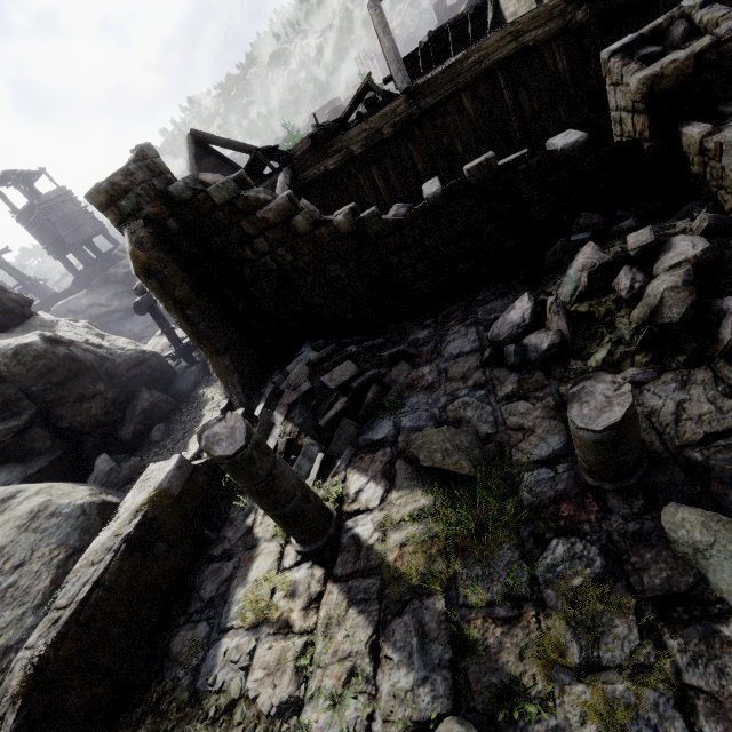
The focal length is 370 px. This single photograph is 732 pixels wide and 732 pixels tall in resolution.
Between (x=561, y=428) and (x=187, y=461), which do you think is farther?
(x=187, y=461)

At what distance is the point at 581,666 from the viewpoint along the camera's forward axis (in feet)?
9.76

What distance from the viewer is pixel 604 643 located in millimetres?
3000

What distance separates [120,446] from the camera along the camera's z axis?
1191 cm

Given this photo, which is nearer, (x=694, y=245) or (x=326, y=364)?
(x=694, y=245)

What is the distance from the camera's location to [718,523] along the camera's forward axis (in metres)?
3.11

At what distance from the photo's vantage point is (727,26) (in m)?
5.23

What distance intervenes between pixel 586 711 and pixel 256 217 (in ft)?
28.0

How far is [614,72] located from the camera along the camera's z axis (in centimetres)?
625

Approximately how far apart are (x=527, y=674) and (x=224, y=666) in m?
3.53

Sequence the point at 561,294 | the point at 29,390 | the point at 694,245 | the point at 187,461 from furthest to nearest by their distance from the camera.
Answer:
the point at 29,390
the point at 187,461
the point at 561,294
the point at 694,245

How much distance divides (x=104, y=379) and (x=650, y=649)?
1407cm

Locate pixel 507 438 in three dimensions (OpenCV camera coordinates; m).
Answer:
(1.90, 0.97, 4.91)

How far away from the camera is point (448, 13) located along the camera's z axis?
3684 centimetres

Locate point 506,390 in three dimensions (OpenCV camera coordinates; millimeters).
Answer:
(2119, 372, 5535)

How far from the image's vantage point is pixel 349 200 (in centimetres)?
1310

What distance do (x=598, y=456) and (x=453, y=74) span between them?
39.3 feet

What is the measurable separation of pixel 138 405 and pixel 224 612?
31.3 ft

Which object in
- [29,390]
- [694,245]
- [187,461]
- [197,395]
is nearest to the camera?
[694,245]

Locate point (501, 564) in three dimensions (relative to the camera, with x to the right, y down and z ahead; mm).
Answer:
(1420, 2079, 3834)

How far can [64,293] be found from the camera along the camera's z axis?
86.3 ft

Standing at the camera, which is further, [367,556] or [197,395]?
[197,395]

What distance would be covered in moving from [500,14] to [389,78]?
496 cm
